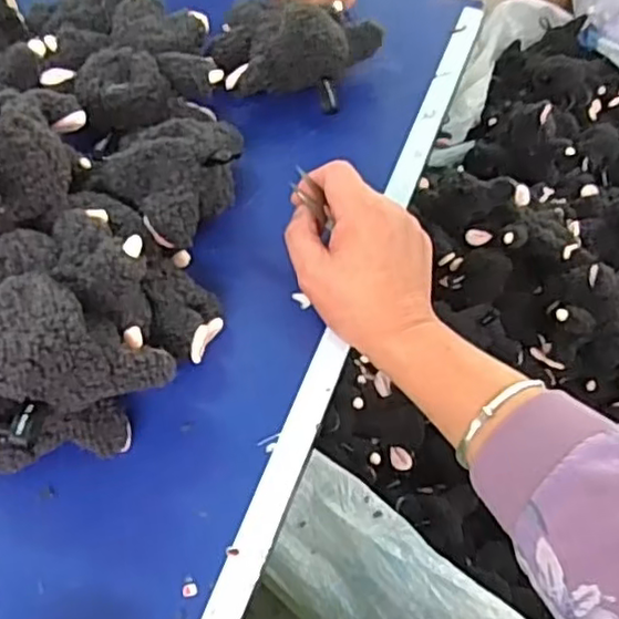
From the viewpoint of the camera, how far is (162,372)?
0.39m

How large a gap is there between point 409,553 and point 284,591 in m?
0.14

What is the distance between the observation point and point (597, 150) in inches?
45.95

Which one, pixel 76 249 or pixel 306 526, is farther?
pixel 306 526

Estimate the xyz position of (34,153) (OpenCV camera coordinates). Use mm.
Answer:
(-161, -91, 411)

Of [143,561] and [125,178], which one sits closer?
[143,561]

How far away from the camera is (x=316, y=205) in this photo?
1.524 ft

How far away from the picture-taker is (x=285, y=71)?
0.56 meters

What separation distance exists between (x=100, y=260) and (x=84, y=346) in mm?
50

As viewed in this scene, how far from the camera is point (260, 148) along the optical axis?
1.858ft

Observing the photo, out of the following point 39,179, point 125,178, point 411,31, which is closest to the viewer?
point 39,179

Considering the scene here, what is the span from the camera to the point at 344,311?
447mm

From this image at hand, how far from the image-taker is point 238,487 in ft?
1.34

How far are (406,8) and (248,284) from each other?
1.082ft

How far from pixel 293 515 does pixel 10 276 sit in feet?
1.64

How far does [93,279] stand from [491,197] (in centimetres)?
63.8

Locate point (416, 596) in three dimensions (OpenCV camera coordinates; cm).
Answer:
(10.5, 28.5, 70.4)

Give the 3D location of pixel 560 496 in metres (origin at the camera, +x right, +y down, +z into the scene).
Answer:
(0.124, 0.093, 0.360)

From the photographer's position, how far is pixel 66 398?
14.34 inches

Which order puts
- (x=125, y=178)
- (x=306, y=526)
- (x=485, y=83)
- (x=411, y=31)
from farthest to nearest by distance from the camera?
(x=485, y=83), (x=306, y=526), (x=411, y=31), (x=125, y=178)

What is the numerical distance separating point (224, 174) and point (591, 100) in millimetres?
1002

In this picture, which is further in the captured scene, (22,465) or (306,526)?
(306,526)

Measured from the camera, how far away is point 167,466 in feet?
1.36
